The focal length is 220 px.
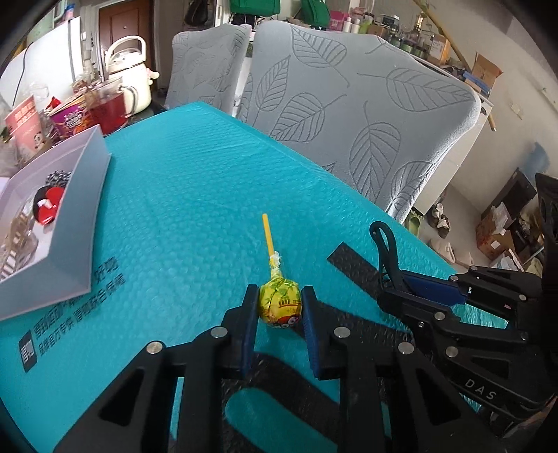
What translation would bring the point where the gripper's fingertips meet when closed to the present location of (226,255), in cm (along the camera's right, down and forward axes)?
(-3.9, -1.9, 3.2)

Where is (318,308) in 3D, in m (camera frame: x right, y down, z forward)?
(0.019, 0.034, 0.096)

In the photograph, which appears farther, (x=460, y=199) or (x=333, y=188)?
(x=460, y=199)

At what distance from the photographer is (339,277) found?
0.161 metres

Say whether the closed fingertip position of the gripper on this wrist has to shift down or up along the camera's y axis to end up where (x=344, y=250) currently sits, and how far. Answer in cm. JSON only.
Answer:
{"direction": "up", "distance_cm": 2.2}

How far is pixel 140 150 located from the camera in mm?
234

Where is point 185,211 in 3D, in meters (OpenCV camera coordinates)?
(-0.085, -0.022, 0.183)

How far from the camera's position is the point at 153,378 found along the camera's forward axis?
49 millimetres

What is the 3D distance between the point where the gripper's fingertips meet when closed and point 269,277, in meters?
0.027

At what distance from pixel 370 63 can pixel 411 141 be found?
0.164 metres

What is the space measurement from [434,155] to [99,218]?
445 millimetres

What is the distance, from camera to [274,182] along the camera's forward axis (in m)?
0.213

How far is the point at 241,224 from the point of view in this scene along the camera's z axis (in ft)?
0.594

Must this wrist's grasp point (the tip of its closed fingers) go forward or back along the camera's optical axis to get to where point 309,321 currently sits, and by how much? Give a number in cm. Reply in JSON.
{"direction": "back", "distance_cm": 4.2}

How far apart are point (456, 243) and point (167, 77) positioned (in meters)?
4.098

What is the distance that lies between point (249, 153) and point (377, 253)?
0.177 meters

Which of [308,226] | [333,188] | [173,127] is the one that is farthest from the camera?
[173,127]

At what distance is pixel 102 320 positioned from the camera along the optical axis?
0.114 meters

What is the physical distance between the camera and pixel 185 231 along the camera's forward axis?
0.171m

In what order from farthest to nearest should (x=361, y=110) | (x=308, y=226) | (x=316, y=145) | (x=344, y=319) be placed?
1. (x=316, y=145)
2. (x=361, y=110)
3. (x=308, y=226)
4. (x=344, y=319)

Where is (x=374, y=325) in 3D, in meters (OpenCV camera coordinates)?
(0.072, 0.068, 0.139)

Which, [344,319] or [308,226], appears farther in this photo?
[308,226]

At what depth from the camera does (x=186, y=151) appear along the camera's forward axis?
234mm

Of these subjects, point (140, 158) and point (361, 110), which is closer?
point (140, 158)

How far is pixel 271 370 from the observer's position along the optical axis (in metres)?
0.117

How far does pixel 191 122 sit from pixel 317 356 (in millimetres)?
332

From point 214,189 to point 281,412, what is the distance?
0.644 ft
